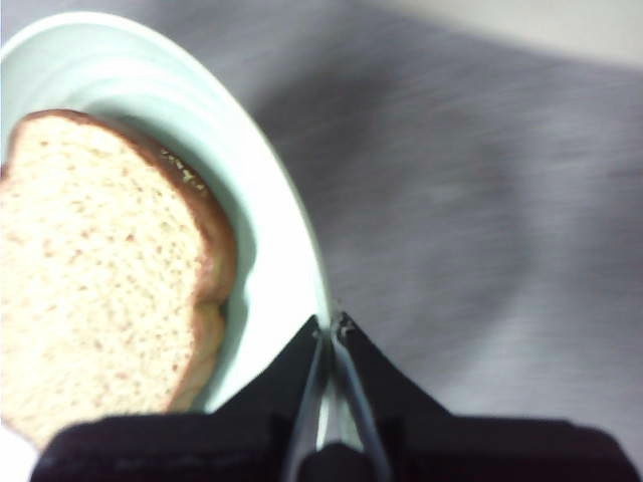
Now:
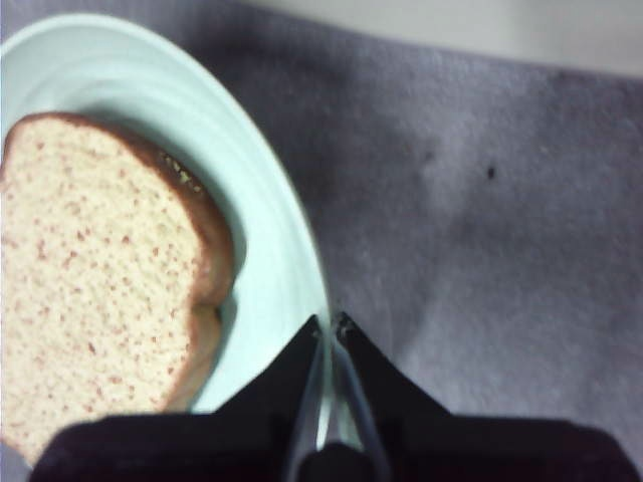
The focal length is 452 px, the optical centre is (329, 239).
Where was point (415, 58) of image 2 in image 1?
[547, 72]
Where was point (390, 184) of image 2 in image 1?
[514, 176]
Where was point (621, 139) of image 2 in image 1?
out of view
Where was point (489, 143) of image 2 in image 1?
[610, 147]
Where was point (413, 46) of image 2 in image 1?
[546, 62]
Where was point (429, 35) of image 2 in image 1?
[566, 53]
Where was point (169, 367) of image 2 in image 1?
moved
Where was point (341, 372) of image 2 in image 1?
on the gripper
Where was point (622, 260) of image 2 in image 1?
out of view
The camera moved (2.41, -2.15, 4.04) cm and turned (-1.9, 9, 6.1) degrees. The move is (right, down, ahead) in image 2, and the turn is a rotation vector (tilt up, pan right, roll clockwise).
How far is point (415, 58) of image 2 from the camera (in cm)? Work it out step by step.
Same point in image 1: (547, 72)
Lens distortion: small
With the camera's turn undone = (547, 72) rotated by (1.9, -9, -6.1) degrees = (449, 47)
Parallax in x = 449 - 415 = 34 px
Pixels from centre = 449 - 329 = 120 px
Depth = (focal length * move right - pixels from centre * move ahead) / parallax = (452 * 2.41 - 120 * 4.04) / 34 = (1089.32 - 484.8) / 34 = 604.52 / 34 = 17.8 cm
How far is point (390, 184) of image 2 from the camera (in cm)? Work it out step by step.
Same point in image 1: (514, 176)
Lens distortion: small
With the camera's turn undone = (514, 176) rotated by (1.9, -9, -6.1) degrees = (428, 149)
Parallax in x = 428 - 390 = 38 px
Pixels from centre = 428 - 329 = 99 px
Depth = (focal length * move right - pixels from centre * move ahead) / parallax = (452 * 2.41 - 99 * 4.04) / 38 = (1089.32 - 399.96) / 38 = 689.36 / 38 = 18.1 cm
